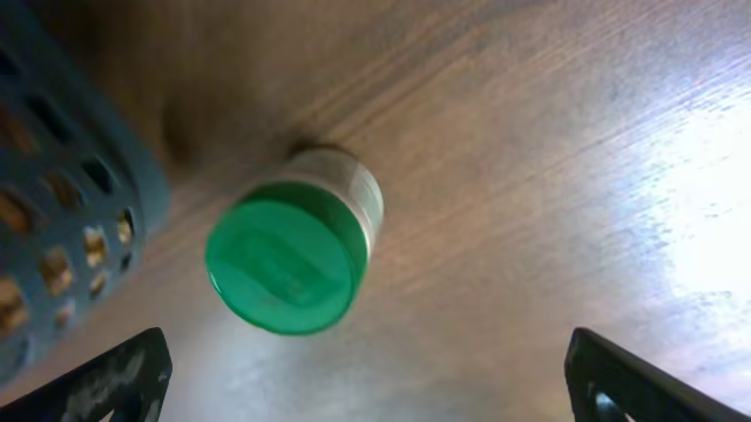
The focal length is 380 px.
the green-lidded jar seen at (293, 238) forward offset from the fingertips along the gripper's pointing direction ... 2.4 in
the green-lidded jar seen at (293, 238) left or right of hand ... left
